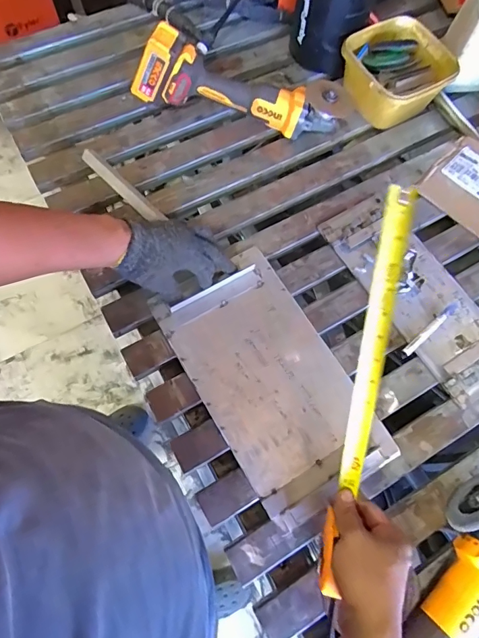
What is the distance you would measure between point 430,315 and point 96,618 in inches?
23.23

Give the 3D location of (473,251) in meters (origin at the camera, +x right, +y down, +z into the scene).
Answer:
(0.403, -0.117, 0.722)

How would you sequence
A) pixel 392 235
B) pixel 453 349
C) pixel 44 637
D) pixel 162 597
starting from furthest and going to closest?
1. pixel 453 349
2. pixel 392 235
3. pixel 162 597
4. pixel 44 637

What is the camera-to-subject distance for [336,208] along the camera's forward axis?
0.725m

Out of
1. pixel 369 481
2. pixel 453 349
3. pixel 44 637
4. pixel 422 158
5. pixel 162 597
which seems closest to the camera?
pixel 44 637

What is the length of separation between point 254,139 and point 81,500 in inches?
26.56

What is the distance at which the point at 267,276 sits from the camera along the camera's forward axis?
0.672 m

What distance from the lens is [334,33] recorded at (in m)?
0.739

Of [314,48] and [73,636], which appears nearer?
[73,636]

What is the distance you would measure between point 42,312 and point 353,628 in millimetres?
1598

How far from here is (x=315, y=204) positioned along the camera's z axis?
728 mm

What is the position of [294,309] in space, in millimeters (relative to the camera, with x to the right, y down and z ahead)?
(87, -15, 663)

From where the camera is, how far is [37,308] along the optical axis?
1665mm

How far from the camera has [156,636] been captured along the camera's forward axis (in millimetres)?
283

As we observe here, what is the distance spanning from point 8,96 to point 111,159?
0.241m

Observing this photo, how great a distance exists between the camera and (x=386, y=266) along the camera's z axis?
41.0cm

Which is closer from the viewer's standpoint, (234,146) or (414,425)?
(414,425)

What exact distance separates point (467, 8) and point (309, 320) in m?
0.598

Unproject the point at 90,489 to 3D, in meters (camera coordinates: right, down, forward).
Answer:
(-0.109, 0.125, 0.309)

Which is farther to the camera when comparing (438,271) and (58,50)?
(58,50)

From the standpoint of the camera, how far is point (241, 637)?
4.060 feet

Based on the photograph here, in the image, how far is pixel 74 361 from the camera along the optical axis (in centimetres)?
153.8

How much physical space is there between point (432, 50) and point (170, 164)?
514mm
